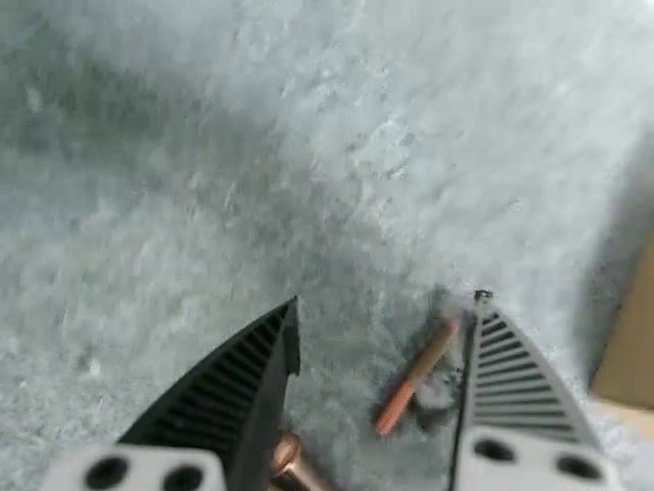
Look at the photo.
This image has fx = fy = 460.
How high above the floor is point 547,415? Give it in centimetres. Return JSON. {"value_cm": 14.6}
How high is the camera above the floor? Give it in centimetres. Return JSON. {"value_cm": 21.2}
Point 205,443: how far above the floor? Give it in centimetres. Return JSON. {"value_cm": 12.3}
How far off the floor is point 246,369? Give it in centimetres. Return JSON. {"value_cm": 10.6}
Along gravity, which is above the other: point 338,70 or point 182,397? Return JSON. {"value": "point 182,397"}
